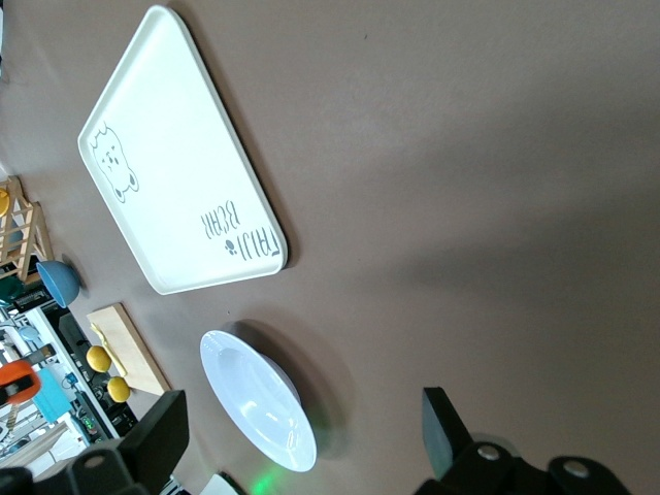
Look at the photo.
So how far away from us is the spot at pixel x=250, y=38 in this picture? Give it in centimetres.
roughly 31cm
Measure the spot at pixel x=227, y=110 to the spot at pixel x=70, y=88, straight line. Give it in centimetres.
roughly 36cm
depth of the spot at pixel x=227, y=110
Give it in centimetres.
roughly 36cm
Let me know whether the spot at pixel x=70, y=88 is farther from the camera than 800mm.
no
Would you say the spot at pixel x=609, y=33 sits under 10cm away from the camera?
no
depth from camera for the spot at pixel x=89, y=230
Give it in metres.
roughly 0.80m
